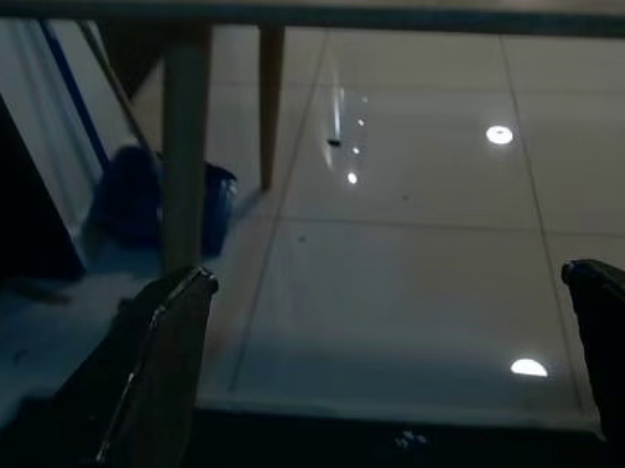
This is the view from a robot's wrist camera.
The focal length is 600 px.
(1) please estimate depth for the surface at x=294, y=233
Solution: It's 51.0 in away.
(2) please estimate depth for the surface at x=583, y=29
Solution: It's 14.8 in away.
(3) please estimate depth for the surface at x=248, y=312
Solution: It's 45.4 in away.
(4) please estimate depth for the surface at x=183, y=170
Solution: It's 26.1 in away.
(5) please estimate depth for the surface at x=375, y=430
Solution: It's 37.2 in away.
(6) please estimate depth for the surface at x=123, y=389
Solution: It's 3.0 in away.
